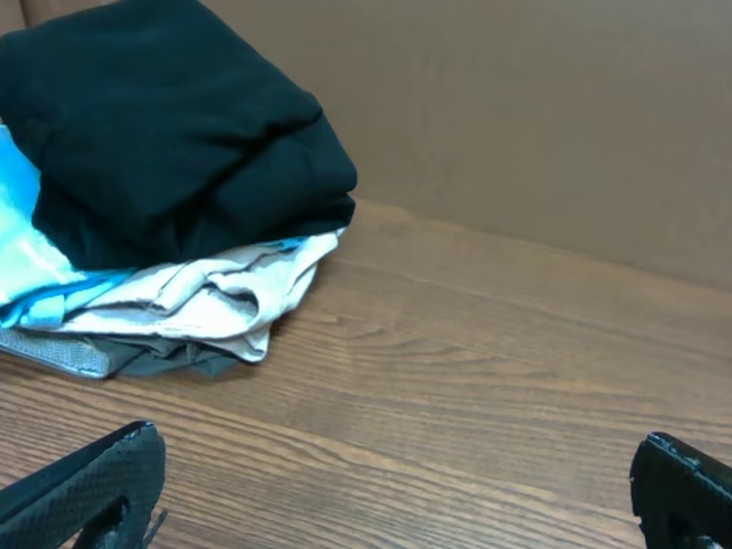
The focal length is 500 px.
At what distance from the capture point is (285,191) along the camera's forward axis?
34.5 cm

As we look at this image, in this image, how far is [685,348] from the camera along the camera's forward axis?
0.45 meters

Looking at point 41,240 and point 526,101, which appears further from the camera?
point 526,101

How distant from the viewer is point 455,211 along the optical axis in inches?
23.89

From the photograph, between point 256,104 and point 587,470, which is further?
point 256,104

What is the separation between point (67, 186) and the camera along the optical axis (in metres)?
0.29

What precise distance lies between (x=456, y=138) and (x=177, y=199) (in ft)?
1.16

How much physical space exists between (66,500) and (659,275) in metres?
0.64

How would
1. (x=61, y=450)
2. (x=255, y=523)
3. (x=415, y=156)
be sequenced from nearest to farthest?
(x=255, y=523) < (x=61, y=450) < (x=415, y=156)

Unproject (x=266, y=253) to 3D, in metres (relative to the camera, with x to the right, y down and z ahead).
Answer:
(-0.073, -0.015, 0.375)

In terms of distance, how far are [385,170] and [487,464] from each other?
0.39 meters

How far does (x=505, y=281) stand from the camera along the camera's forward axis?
49.9cm

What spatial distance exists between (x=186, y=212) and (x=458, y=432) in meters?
0.22

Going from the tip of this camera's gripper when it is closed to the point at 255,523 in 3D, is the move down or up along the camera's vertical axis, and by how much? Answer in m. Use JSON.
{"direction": "down", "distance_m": 0.091}

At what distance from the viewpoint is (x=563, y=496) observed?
289 millimetres

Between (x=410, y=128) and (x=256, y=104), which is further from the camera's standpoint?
(x=410, y=128)

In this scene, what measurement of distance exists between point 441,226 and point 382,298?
0.18 m

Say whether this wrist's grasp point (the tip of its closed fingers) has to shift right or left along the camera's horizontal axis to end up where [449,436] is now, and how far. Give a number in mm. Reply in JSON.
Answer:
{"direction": "right", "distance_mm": 48}

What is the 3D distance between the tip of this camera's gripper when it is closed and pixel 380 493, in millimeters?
201

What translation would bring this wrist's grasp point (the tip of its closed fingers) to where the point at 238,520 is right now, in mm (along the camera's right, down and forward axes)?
(-70, 89, 157)

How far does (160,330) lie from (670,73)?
517 mm

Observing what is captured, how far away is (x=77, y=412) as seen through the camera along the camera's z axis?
0.29 metres

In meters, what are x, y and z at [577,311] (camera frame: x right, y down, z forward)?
(0.208, 0.037, 0.471)

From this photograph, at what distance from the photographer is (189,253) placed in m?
0.33

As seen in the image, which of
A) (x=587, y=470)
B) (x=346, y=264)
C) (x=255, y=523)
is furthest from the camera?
(x=346, y=264)

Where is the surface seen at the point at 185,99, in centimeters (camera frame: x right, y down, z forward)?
(-11.1, -10.8, 31.5)

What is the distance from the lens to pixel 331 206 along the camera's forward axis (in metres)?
0.40
